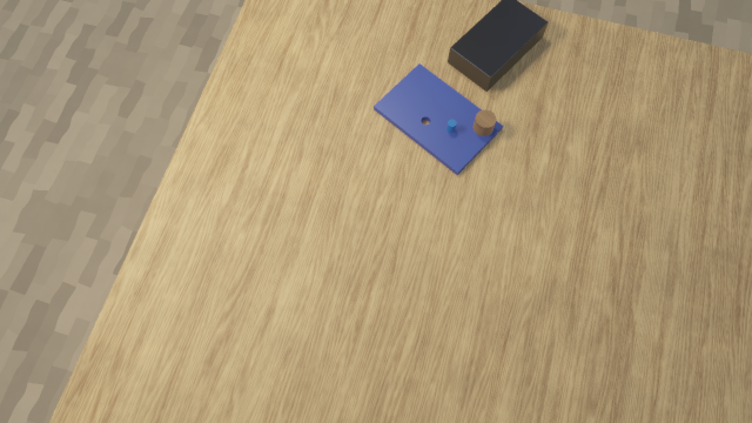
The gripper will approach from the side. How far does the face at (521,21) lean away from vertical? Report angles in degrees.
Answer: 90
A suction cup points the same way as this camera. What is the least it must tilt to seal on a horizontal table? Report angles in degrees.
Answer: 23
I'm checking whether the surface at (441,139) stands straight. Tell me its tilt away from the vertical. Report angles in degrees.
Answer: 90
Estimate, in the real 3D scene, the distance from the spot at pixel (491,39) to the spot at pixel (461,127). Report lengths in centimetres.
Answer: 16.8
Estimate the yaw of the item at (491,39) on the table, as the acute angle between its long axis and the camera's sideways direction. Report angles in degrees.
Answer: 47
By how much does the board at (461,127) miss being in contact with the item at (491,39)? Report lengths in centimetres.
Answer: 3.9
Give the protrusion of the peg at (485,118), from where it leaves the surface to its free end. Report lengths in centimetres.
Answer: 2.8
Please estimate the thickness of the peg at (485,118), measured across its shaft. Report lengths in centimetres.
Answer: 3.4
